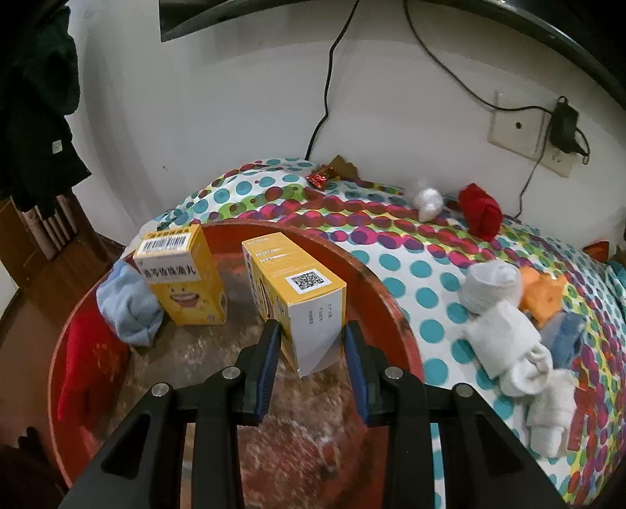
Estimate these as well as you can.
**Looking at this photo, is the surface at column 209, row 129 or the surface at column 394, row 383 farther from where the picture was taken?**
The surface at column 209, row 129.

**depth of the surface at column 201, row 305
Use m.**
0.18 meters.

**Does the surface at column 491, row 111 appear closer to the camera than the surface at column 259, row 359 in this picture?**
No.

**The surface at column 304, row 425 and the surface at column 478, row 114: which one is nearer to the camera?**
The surface at column 304, row 425.

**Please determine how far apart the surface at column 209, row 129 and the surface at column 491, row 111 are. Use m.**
0.53 meters.

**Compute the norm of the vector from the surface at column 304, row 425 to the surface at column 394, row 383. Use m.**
0.10 meters.

